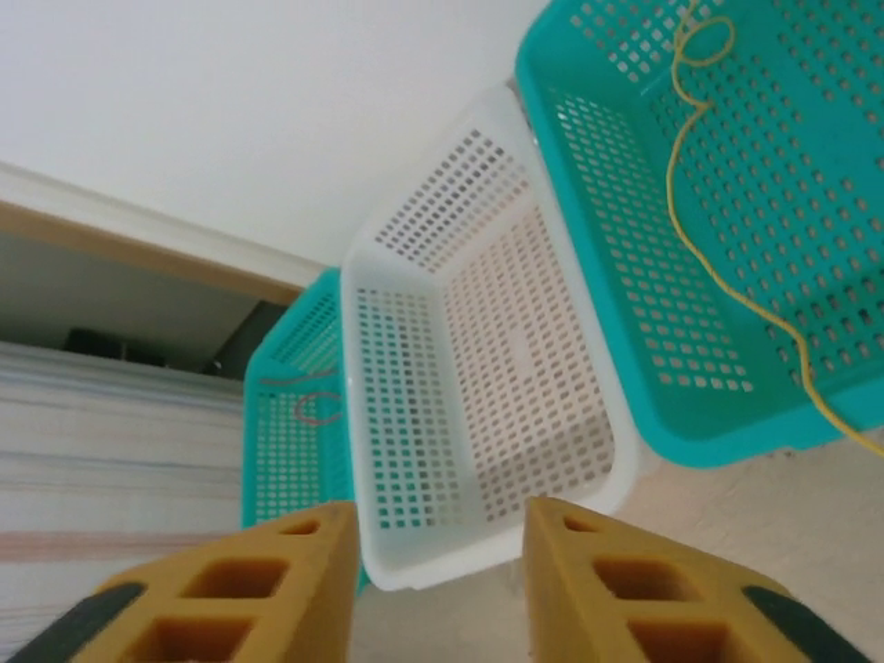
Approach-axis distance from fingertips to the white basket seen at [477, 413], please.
35.5 centimetres
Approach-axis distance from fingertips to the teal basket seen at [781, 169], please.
28.8 centimetres
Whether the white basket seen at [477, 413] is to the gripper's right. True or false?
true
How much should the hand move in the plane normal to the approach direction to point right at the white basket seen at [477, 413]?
right 3.1 centimetres, down 23.1 centimetres
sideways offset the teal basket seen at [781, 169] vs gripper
right 21.5 centimetres
